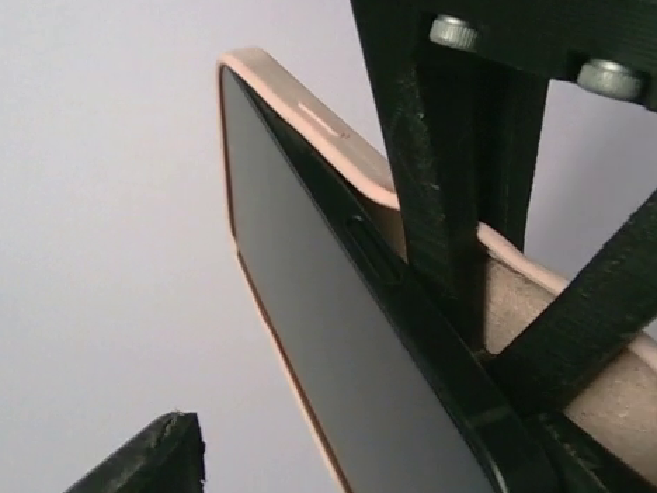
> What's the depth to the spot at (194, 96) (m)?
0.425
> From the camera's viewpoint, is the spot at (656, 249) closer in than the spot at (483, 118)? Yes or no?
Yes
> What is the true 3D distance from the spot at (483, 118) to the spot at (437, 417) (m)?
0.049
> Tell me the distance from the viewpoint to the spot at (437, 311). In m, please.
0.096
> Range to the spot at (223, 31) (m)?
0.421
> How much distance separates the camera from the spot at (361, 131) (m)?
0.422
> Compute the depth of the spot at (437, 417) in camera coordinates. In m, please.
0.087
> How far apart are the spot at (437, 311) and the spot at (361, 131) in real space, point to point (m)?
0.339
